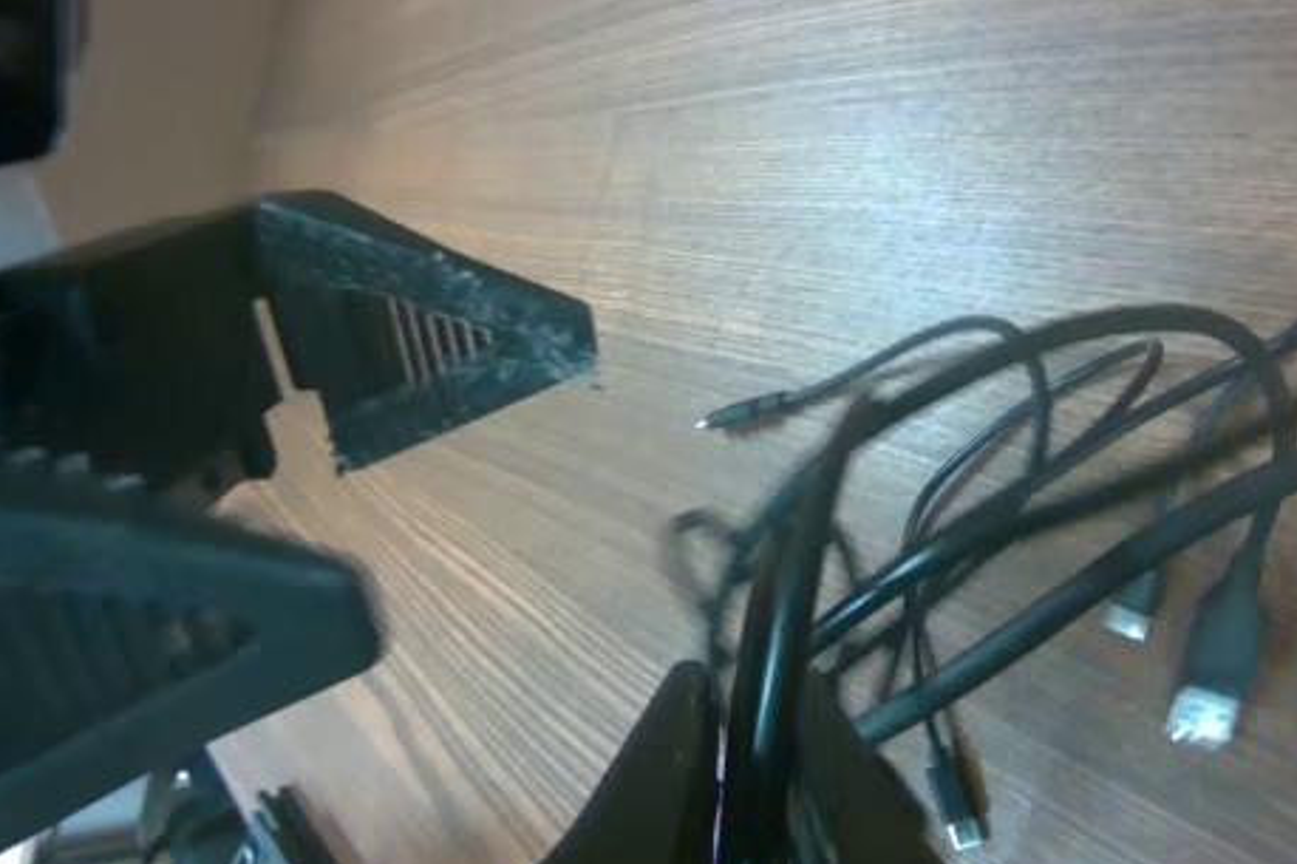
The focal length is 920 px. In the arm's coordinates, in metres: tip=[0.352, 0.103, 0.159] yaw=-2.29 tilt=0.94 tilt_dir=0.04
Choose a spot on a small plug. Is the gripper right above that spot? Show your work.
Small plug: pixel (1221, 664)
Going straight down, the gripper lands at: (1246, 620)
Gap right in the image ≈ -0.006 m
Gap up in the image ≈ -0.011 m
Image right, in the arm's axes = (cos(yaw), sin(yaw)) = (cos(-2.29), sin(-2.29)) = (-0.659, -0.752)
Image up, in the arm's axes = (-sin(yaw), cos(yaw)) = (0.752, -0.659)
Move = gap right × image right + gap up × image up = -0.006 × (-0.659, -0.752) + (-0.011) × (0.752, -0.659) = (-0.004, 0.012) m
Target = tip + move = (0.352, 0.103) + (-0.004, 0.012) = (0.348, 0.115) m
Distance to move = √((-0.004)² + 0.012²) = 0.013 m
Lined up (within 0.02 m)? 0.013 < 0.02, so yes
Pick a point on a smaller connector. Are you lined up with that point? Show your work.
Smaller connector: pixel (737, 415)
Going straight down, the gripper lands at: (1246, 620)
Gap right in the image ≈ -0.174 m
Gap up in the image ≈ 0.067 m
Image right, in the arm's axes = (cos(yaw), sin(yaw)) = (cos(-2.29), sin(-2.29)) = (-0.659, -0.752)
Image up, in the arm's axes = (-sin(yaw), cos(yaw)) = (0.752, -0.659)
Move = gap right × image right + gap up × image up = -0.174 × (-0.659, -0.752) + 0.067 × (0.752, -0.659) = (0.165, 0.087) m
Target = tip + move = (0.352, 0.103) + (0.165, 0.087) = (0.517, 0.190) m
Distance to move = √(0.165² + 0.087²) = 0.187 m
Lined up (within 0.02 m)? 0.187 ≥ 0.02, so no
